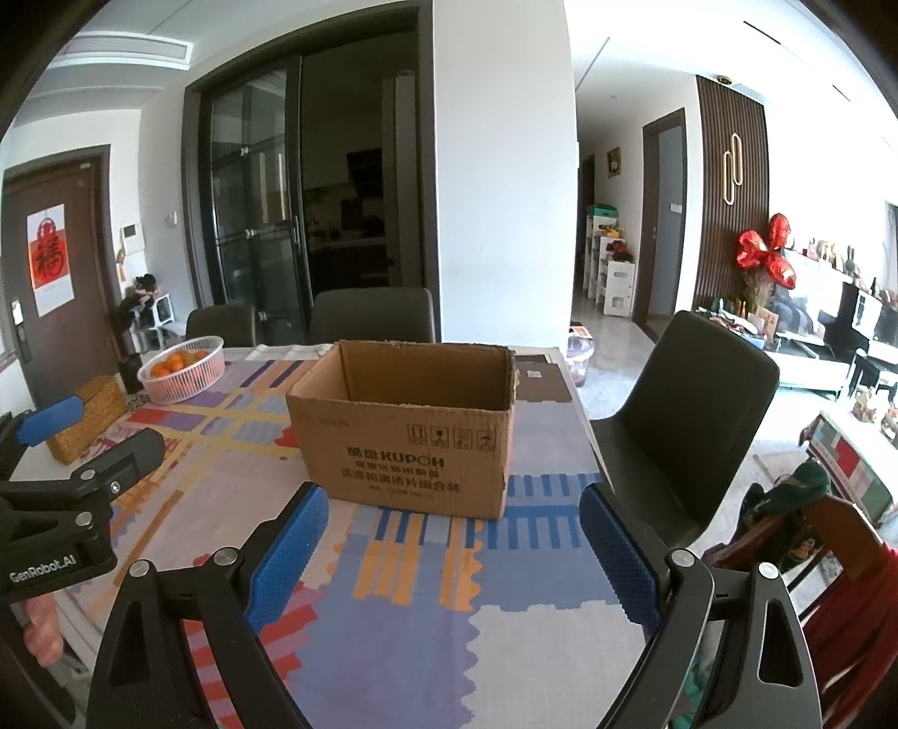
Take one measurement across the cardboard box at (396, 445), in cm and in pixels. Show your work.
True size ≈ 20.7 cm
Opposite edges: (390, 508), (406, 342)
Apparent size = √((406 - 390)² + (508 - 342)²) = 167 px
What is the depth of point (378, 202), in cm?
289.3
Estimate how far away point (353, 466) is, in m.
0.359
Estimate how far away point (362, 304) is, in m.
0.940
